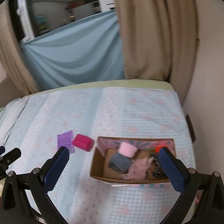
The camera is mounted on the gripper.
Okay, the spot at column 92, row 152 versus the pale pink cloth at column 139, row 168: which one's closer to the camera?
The pale pink cloth at column 139, row 168, I think.
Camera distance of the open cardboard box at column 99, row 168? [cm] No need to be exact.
38 centimeters from the camera.
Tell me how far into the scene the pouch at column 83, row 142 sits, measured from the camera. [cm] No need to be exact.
About 48 centimeters from the camera.
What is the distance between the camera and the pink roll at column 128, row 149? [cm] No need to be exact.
It's about 37 centimeters away.
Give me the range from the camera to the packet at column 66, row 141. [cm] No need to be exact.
Roughly 54 centimeters.
